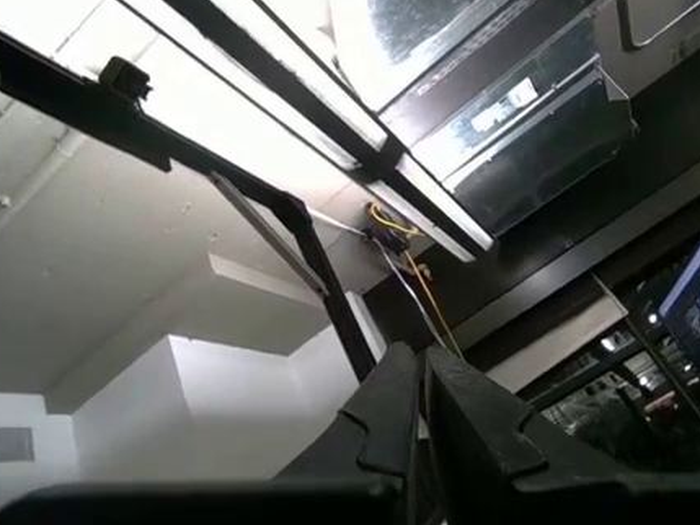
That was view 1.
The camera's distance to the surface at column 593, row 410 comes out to 339 centimetres.
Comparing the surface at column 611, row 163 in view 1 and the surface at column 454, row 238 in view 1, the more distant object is the surface at column 611, row 163 in view 1.
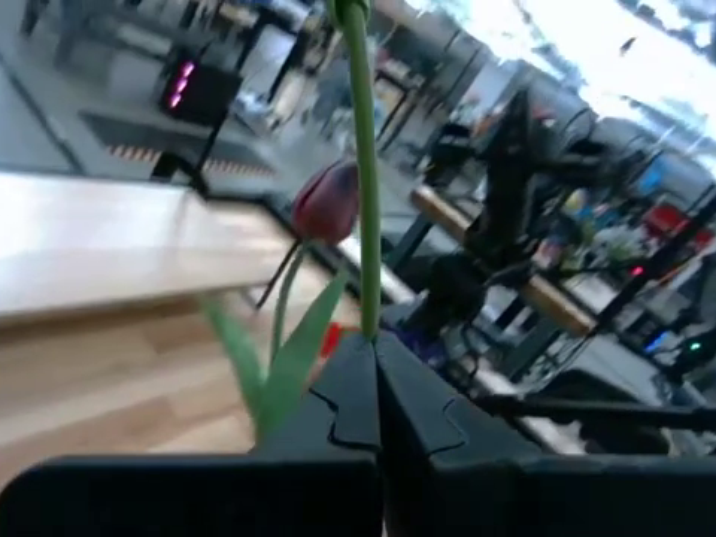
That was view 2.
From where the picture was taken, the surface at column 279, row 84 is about 467 centimetres away.
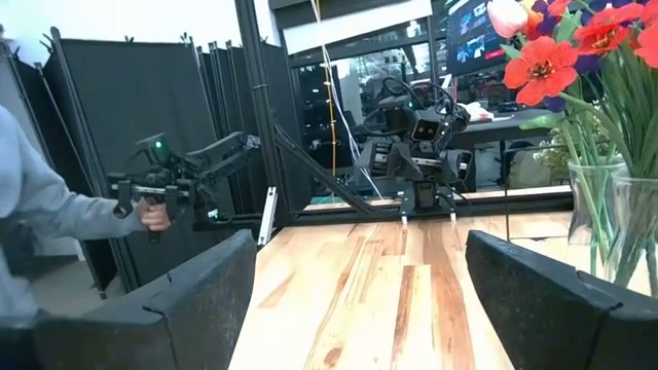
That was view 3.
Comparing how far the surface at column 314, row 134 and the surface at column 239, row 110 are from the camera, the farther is the surface at column 314, row 134.
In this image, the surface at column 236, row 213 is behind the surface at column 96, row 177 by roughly 82 centimetres.
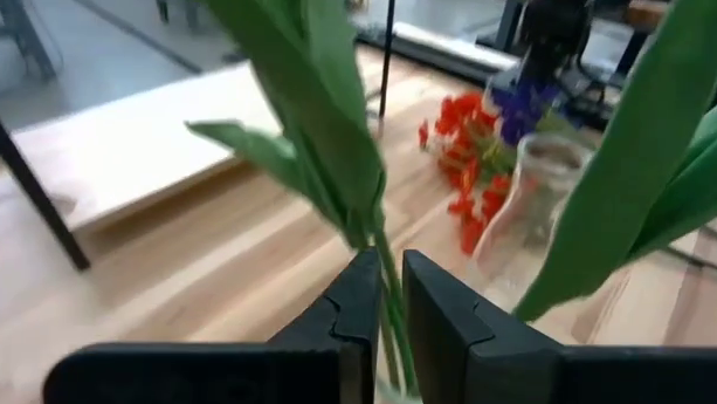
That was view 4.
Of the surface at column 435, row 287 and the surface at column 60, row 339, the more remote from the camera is the surface at column 60, row 339.
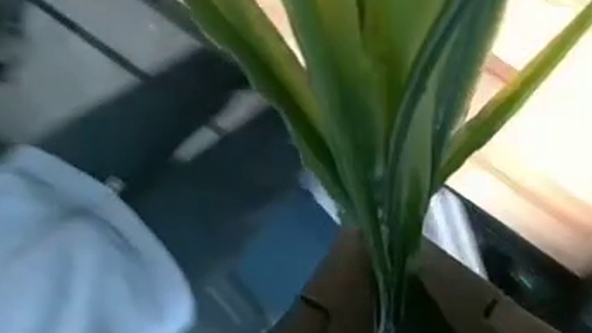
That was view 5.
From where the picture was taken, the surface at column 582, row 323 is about 27 centimetres away.
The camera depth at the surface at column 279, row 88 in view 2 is 469 centimetres.
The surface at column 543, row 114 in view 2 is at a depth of 54 centimetres.
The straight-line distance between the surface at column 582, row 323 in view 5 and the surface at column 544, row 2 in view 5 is 16 centimetres.
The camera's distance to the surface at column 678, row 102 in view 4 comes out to 6 centimetres.
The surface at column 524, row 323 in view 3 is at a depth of 8 centimetres.
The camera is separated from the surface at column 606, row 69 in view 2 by 440 centimetres.
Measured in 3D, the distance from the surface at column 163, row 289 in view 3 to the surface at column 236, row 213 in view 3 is 294 centimetres.
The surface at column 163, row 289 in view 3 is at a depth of 7 centimetres.
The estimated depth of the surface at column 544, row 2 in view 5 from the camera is 21 centimetres.
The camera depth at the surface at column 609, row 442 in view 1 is 334 centimetres.
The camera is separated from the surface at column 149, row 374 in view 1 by 354 centimetres.
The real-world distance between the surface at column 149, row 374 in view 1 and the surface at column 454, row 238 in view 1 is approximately 224 centimetres.
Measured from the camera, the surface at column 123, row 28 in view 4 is 328 centimetres away.
